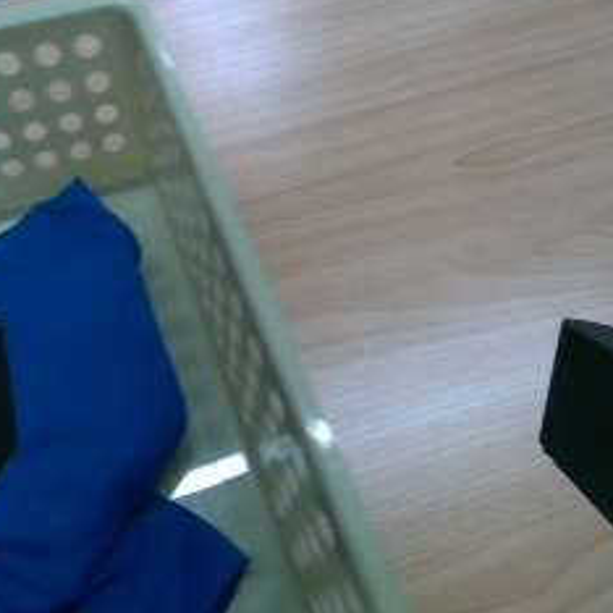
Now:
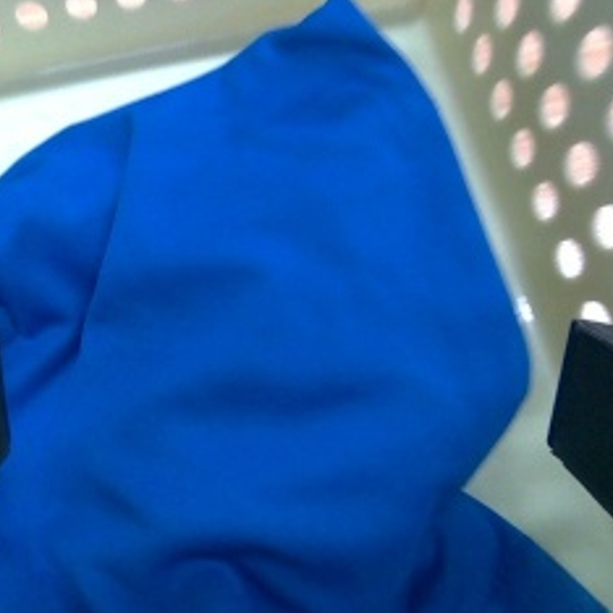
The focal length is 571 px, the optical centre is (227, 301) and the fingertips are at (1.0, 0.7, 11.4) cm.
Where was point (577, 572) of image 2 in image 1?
[243, 545]
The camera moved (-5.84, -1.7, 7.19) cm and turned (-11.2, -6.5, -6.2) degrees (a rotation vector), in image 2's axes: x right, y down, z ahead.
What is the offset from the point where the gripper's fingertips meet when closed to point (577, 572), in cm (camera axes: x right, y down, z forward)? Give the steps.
Match in image 1: (243, 545)
Lens distortion: small
Corrected for the turn = (243, 545) rotated by (11.2, 6.5, 6.2) degrees = (286, 427)
Shift in x = 286 − 577 = -291 px
Pixels from centre = 286 − 227 = 59 px
Depth = (focal length × move right − pixels from centre × move ahead) / shift = (571 × (-5.84) − 59 × 7.19) / (-291) = (-3334.64 − 424.21) / (-291) = -3758.85 / (-291) = 12.9 cm
Right of the camera = (x − centre x) × depth / focal length = (577 − 227) × 12.9 / 571 = 7.9 cm
Down from the camera = (y − centre y) × depth / focal length = (572 − 301) × 12.9 / 571 = 6.1 cm
Offset = (right, down, depth) − fingertips = (7.9, 6.1, 12.9) − (1.0, 0.7, 11.4) = (6.9, 5.4, 1.5) cm
If I closed now, would that point be between the fingertips? no
